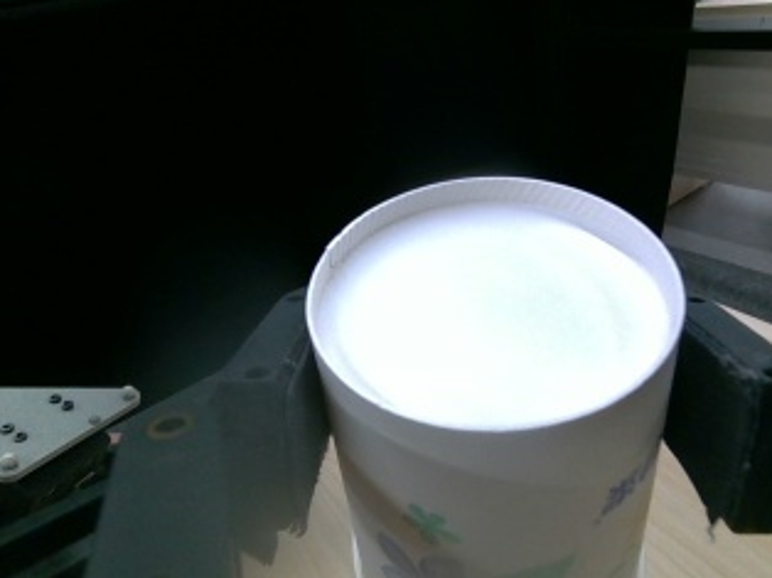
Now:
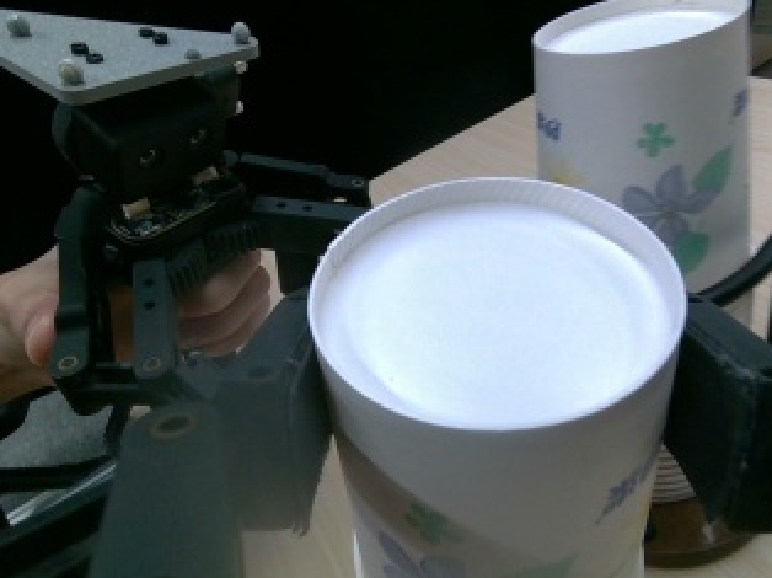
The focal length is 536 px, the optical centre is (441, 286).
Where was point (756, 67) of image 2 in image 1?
[679, 200]
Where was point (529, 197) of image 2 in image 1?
moved
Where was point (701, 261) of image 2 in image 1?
out of view
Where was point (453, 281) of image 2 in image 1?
moved
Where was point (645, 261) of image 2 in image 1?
moved
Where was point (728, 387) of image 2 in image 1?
on the gripper
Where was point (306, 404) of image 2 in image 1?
on the gripper
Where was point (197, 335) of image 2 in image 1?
out of view
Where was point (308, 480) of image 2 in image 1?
on the gripper
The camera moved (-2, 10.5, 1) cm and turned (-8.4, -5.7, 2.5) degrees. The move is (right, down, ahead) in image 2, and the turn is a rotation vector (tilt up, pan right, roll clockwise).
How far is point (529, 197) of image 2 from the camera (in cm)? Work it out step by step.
Match in image 1: it moved, so can't triangulate
Depth ≈ 9.4 cm
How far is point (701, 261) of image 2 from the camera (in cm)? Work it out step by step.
Match in image 1: out of view, so can't triangulate
Depth ≈ 14.9 cm
